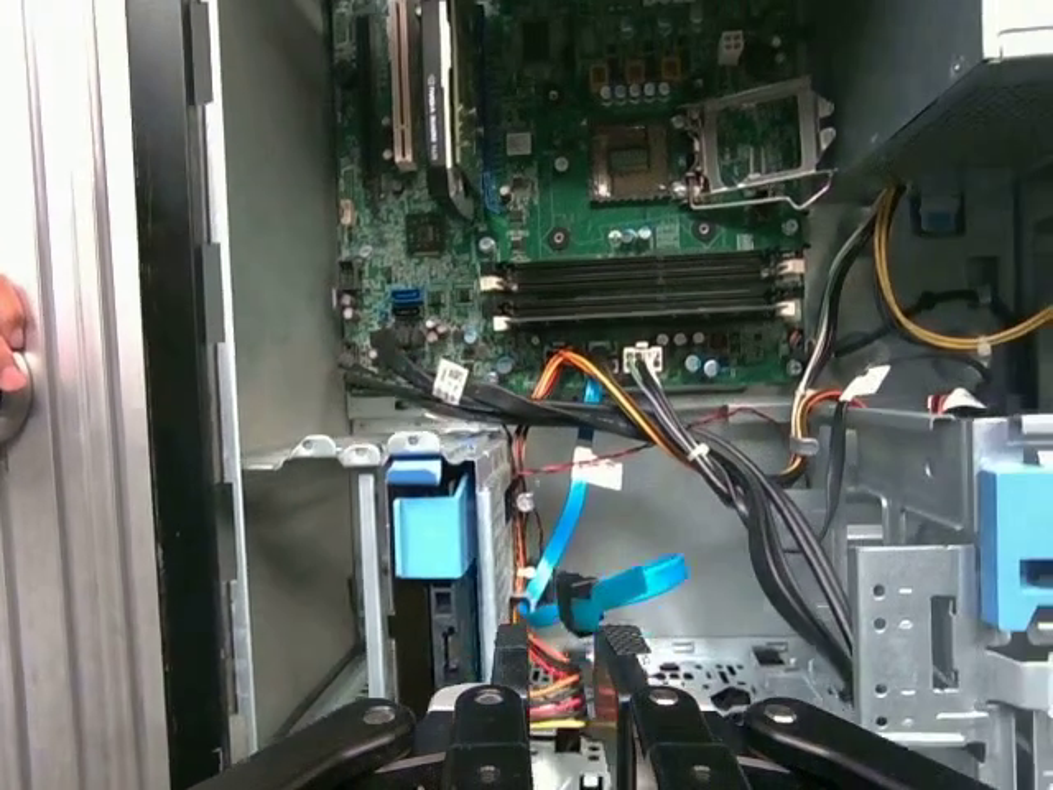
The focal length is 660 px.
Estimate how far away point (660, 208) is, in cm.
33.8
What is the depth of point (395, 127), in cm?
33.8
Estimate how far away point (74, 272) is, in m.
0.40
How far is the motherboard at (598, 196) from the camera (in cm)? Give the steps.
Actual size ≈ 24.2 cm
Opposite edges: (341, 196), (811, 196)
Size in pixels = 811 − 341 = 470 px
Depth = focal length × actual size / size in pixels = 660 × 24.2 / 470 = 34.0 cm
